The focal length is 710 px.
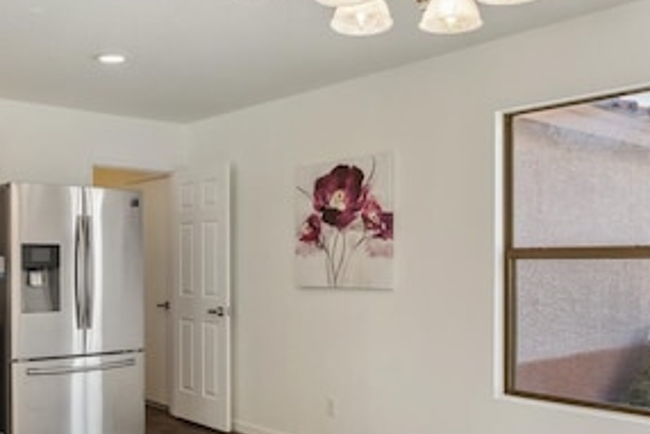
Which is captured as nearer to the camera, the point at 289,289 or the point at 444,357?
the point at 444,357

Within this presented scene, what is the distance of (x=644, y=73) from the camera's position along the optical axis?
3.43 meters

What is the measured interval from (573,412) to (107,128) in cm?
391

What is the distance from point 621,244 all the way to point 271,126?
2.59m

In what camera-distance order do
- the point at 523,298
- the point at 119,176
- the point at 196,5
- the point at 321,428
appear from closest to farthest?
the point at 196,5 < the point at 523,298 < the point at 321,428 < the point at 119,176

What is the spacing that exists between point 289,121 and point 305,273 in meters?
1.09

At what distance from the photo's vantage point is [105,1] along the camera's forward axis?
3.17 m

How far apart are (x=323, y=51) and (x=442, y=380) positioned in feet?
6.41

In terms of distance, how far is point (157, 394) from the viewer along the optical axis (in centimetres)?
636

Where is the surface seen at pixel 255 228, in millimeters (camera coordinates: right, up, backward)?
(-531, -92, -5314)

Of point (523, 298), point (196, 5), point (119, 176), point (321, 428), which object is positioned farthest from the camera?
point (119, 176)

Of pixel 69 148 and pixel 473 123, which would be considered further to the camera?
pixel 69 148

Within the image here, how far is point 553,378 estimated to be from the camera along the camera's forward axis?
3.72m

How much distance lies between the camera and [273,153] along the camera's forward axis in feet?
17.1

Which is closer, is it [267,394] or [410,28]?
[410,28]

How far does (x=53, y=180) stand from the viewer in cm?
521

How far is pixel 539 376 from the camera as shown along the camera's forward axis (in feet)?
12.3

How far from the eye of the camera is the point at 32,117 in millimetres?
5133

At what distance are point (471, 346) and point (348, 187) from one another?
4.24 ft

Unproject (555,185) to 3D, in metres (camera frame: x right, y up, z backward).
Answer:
(1.15, 0.15, -3.81)

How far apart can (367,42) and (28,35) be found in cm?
175

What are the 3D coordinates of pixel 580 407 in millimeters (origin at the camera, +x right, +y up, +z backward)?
(1228, -937, -3571)

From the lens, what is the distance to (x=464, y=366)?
396 cm
